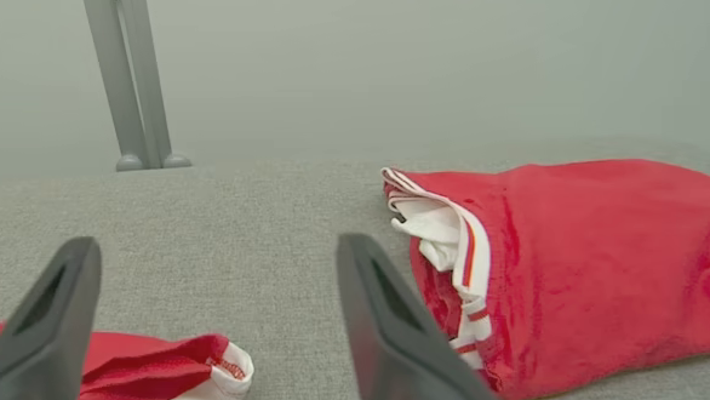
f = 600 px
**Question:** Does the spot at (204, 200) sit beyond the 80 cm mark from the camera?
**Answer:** Nope

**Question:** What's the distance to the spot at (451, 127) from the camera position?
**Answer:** Roughly 82.9 cm.

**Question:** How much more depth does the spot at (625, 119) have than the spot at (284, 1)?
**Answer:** Something like 14.2 cm.

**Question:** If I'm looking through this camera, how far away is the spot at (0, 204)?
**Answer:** Maybe 43.5 cm.

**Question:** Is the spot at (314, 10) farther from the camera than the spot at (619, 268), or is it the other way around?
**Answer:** It would be the spot at (314, 10).

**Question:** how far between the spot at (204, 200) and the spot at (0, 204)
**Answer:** Roughly 17.3 cm in a straight line.

